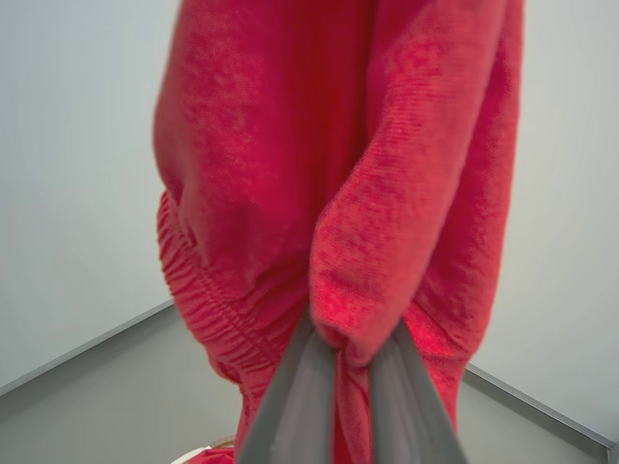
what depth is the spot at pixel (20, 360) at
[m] 0.547 m
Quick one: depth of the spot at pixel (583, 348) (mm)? 516 mm
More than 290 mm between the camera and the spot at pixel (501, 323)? yes
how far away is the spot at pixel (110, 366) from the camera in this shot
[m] 0.688 m
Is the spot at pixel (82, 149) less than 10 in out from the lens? no
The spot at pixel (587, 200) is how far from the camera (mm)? 451 mm
